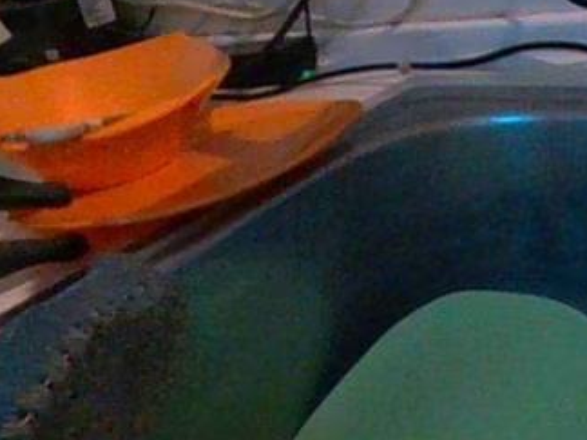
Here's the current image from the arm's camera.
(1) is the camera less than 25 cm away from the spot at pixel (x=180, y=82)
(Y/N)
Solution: N
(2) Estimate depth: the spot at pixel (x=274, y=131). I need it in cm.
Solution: Close to 52.9 cm.
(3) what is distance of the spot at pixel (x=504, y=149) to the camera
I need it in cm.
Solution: It's 49.8 cm away.
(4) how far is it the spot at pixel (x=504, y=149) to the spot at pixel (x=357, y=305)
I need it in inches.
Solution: roughly 5.9 in
